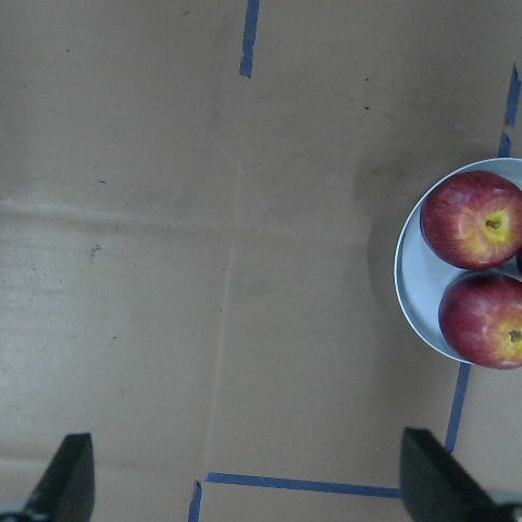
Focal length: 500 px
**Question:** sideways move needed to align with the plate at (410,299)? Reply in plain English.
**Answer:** Roughly 17.3 cm right.

